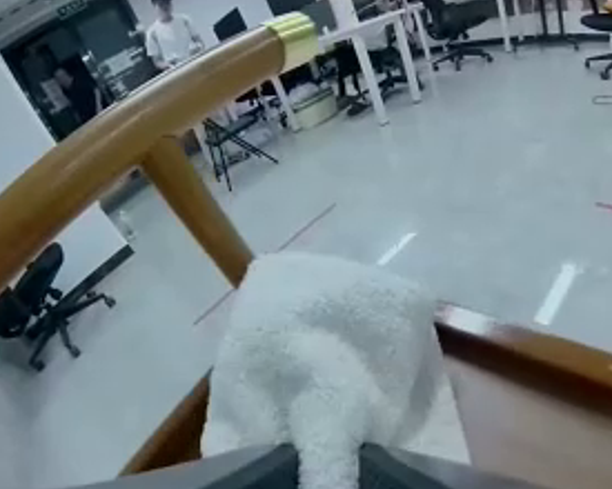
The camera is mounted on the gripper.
Is the spot at pixel [34, 436] at a shallower depth than the spot at pixel [564, 350]? True or false?

false

Can you tell how far the spot at pixel [112, 336] is from the camera? Roughly is fine.

6 ft

The spot at pixel [392, 227] — depth? Roughly is fine.

5 ft

Is the spot at pixel [279, 158] or the spot at pixel [130, 194] the nearer one?

the spot at pixel [279, 158]

Give an estimate of the distance between the spot at pixel [112, 336] and the spot at pixel [52, 198]. Roughly is fine.

6 ft

